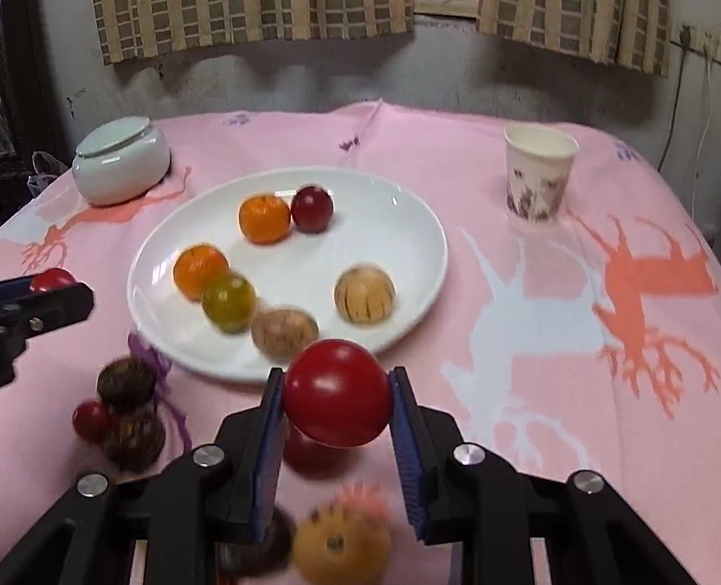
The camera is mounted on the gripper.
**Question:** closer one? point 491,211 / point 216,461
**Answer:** point 216,461

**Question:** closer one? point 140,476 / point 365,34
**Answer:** point 140,476

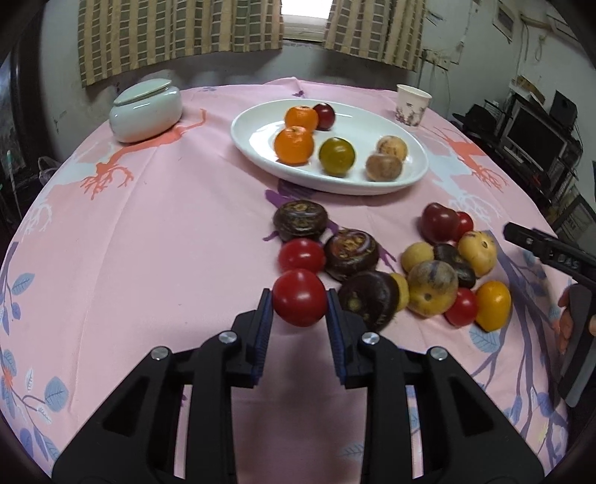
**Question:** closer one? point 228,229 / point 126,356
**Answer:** point 126,356

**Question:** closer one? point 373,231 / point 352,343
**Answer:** point 352,343

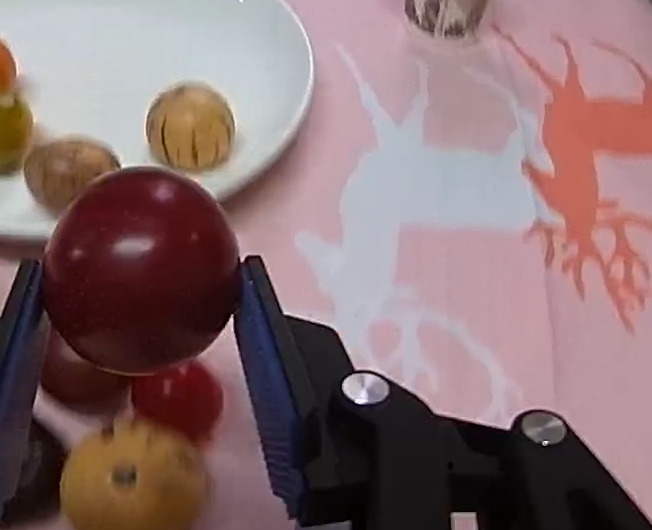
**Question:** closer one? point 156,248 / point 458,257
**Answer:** point 156,248

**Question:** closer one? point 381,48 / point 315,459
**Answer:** point 315,459

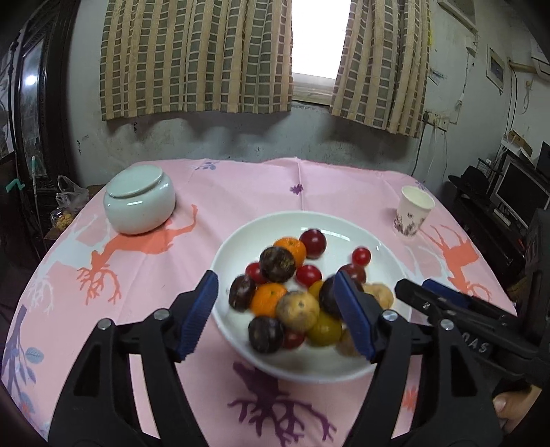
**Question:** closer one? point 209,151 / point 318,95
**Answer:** point 318,95

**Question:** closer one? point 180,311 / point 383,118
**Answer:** point 180,311

